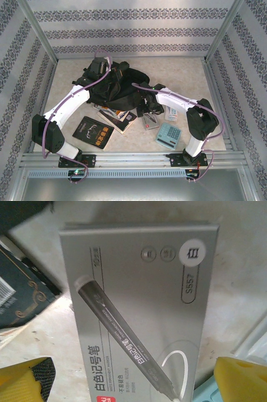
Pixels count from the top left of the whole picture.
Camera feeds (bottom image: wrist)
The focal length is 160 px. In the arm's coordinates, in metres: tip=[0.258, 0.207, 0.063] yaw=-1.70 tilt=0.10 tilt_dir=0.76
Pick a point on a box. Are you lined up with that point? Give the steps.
Box: at (138, 306)
Going straight down, the gripper lands at: (136, 344)
Gap right in the picture ≈ 0.000 m
Gap up in the picture ≈ 0.028 m
Picture right, in the arm's axes = (cos(yaw), sin(yaw)) = (cos(-1.70), sin(-1.70)) = (-0.129, -0.992)
Picture up, in the arm's axes = (-sin(yaw), cos(yaw)) = (0.992, -0.129)
Move = gap right × picture right + gap up × picture up = 0.000 × (-0.129, -0.992) + 0.028 × (0.992, -0.129) = (0.028, -0.004) m
Goal = tip + move = (0.258, 0.207) + (0.028, -0.004) = (0.286, 0.203) m
Distance to move = √(0.028² + (-0.004)²) = 0.028 m
Lined up (within 0.02 m)? 0.028 ≥ 0.02, so no
